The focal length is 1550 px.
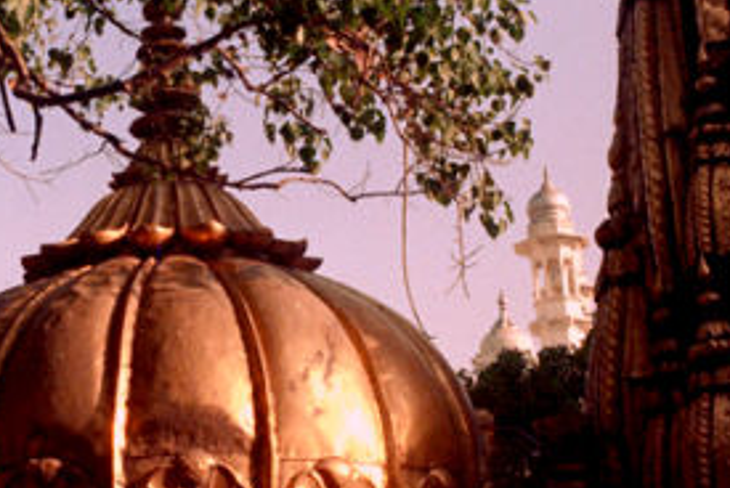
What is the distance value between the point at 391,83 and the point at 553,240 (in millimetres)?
46080

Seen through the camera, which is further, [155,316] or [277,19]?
[277,19]

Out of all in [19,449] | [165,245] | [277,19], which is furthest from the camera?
[277,19]

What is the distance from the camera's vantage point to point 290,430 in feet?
15.7

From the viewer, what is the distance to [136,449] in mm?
4667

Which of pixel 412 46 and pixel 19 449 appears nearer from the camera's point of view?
pixel 19 449

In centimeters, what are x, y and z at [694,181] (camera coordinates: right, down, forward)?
(117, -23, 571)

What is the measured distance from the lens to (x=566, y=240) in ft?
174

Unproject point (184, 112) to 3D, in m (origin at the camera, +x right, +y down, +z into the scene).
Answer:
(-0.72, -0.52, 6.13)

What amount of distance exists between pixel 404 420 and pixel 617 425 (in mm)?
1265

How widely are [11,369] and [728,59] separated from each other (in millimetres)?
2885

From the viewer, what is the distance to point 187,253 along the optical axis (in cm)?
555

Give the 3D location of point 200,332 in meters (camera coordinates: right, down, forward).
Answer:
(-0.52, 0.28, 4.93)

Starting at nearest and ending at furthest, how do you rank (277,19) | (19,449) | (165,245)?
1. (19,449)
2. (165,245)
3. (277,19)

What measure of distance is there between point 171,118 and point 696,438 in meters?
2.32

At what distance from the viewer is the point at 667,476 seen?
5.54m

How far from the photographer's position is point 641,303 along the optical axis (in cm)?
616

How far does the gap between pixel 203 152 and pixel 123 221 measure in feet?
3.44

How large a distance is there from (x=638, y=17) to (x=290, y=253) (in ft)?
5.91

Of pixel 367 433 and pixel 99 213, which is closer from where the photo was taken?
pixel 367 433

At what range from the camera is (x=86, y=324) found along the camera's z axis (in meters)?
4.96

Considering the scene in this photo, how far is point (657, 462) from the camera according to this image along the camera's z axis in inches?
221

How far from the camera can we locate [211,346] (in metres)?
4.90
